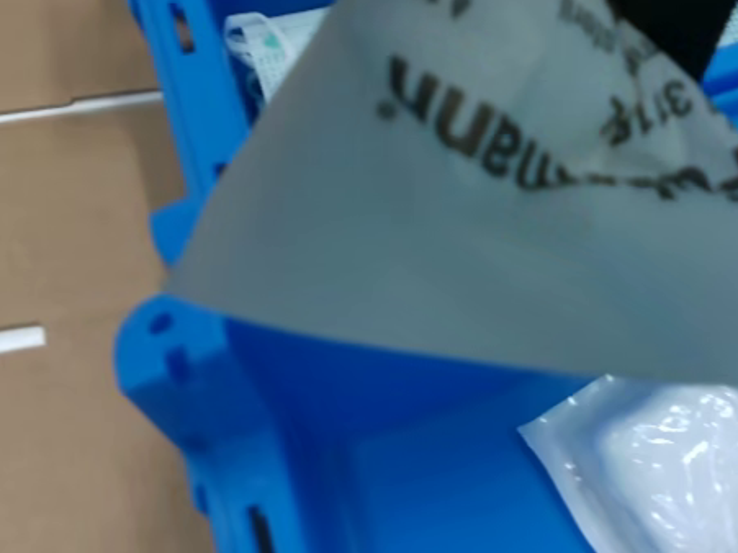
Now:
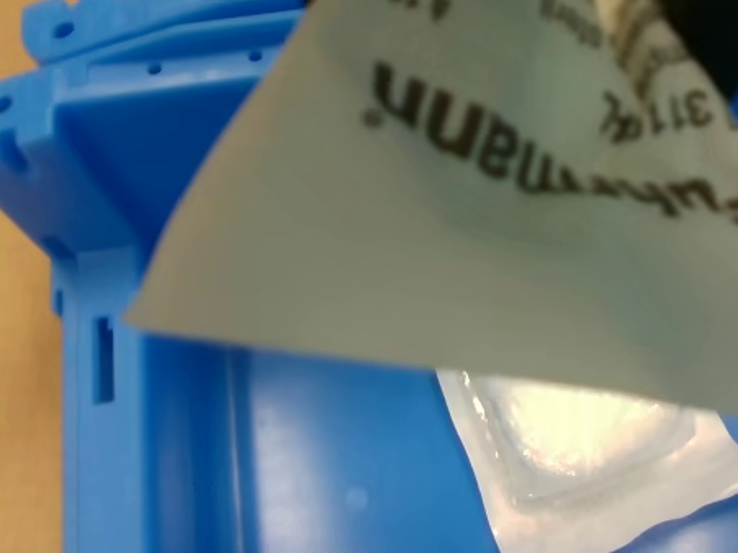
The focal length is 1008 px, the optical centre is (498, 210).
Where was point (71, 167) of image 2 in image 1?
[232, 368]
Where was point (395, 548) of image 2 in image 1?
out of view
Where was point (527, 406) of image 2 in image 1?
[664, 508]
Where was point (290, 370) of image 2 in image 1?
[409, 509]
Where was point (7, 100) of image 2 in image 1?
[167, 317]
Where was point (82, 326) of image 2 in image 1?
[233, 517]
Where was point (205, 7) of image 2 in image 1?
hidden
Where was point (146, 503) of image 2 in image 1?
out of view
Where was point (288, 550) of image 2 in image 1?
out of view
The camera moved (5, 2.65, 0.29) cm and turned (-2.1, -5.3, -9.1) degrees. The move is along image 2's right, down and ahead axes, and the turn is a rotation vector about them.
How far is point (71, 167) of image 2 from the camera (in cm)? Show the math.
Match in image 1: (232, 368)
Lens distortion: small
Without the rotation = (232, 368) rotated by (2.1, 5.3, 9.1) degrees = (312, 292)
Disparity in x = 312 - 71 = 241 px
Pixels from centre = 312 - 498 = -186 px
Depth = (focal length * move right - pixels from centre * move ahead) / disparity = (1008 * 5 - (-186) * 0.29) / 241 = (5040 - (-53.94)) / 241 = 5093.94 / 241 = 21.1 cm
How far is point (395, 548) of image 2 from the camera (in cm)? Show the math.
Match in image 1: out of view, so can't triangulate
Depth: about 27.8 cm
